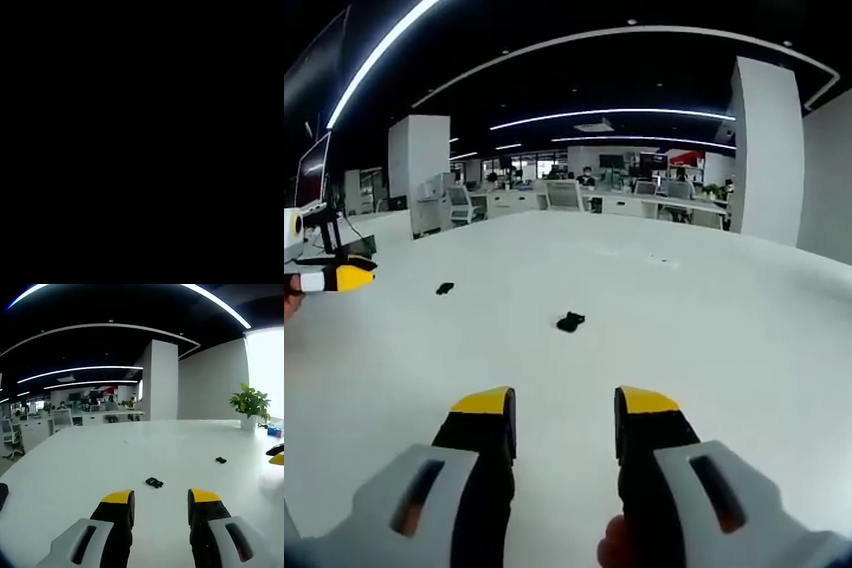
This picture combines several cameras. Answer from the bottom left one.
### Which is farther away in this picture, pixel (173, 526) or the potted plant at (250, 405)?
The potted plant at (250, 405)

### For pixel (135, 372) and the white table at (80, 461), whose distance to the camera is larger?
Pixel (135, 372)

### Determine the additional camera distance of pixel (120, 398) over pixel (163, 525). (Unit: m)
5.43 m

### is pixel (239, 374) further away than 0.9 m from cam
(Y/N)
Y

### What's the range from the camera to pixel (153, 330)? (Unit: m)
2.09 m

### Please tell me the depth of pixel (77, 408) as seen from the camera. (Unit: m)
4.28 m

